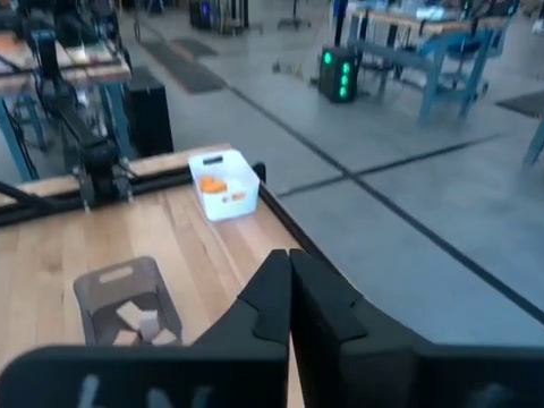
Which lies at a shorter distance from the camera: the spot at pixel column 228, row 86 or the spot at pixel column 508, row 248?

spot at pixel column 508, row 248

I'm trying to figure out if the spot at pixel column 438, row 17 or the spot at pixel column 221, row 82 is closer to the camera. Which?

spot at pixel column 438, row 17

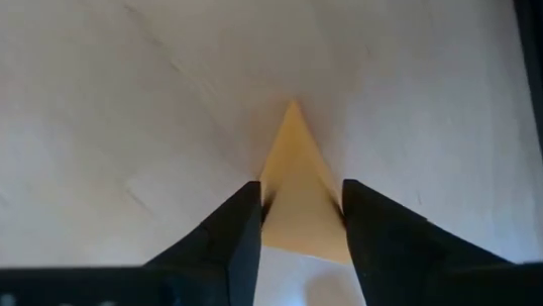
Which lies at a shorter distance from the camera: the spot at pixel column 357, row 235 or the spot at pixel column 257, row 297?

spot at pixel column 357, row 235

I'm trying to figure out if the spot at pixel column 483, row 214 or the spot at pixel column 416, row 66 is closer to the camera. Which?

spot at pixel column 416, row 66

